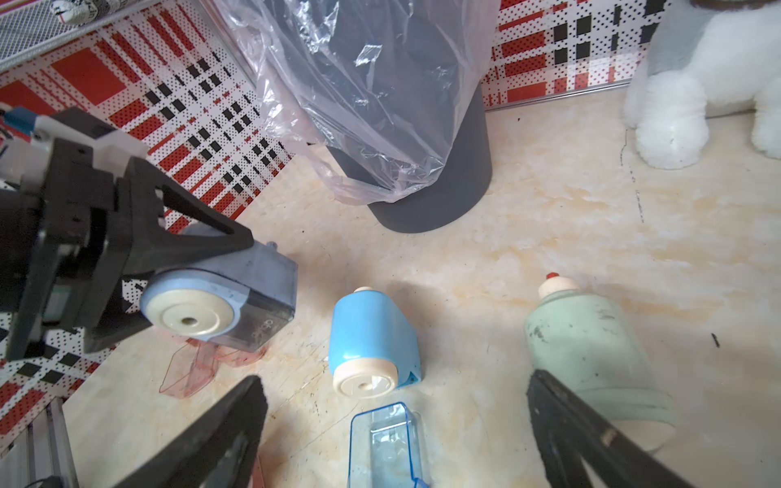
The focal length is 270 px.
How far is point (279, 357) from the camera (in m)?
0.341
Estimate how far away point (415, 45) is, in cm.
21.0
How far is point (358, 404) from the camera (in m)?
0.262
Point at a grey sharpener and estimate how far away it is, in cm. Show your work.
Location: (257, 275)
Opposite edges: (209, 257), (238, 349)
Size in the image = √((238 − 209)² + (349 − 257)²) = 96 px
Physical size ≈ 7.2 cm
Depth = focal length × physical size ÷ size in the image = 270 × 7.2 ÷ 96 = 20.2 cm
